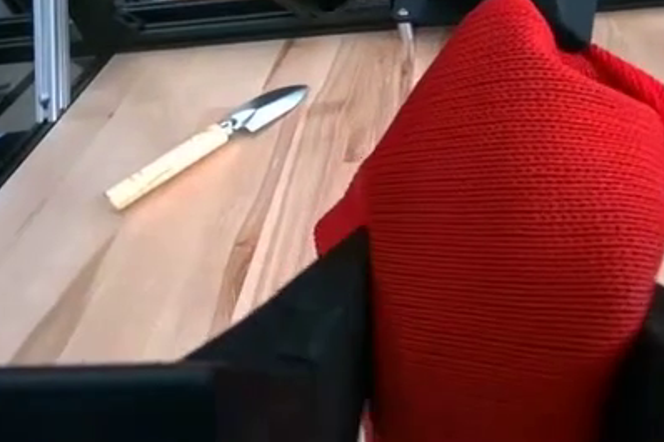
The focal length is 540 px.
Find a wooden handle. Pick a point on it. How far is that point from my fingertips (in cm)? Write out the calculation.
Where the fingertips would meet: at (464, 242), depth: about 10.9 cm
Wooden handle: at (192, 150), depth: about 39.7 cm
Ahead = object depth - fingertip depth = 39.7 - 10.9 = 28.8 cm
Right of the fingertips: about -17.3 cm
Down from the fingertips: about -1.9 cm
Total distance = sqrt(ahead^2 + right^2 + down^2) = sqrt(28.8^2 + (-17.3)^2 + (-1.9)^2) = 33.7 cm
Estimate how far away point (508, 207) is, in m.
0.073
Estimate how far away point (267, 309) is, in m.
0.069
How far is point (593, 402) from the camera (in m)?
0.074
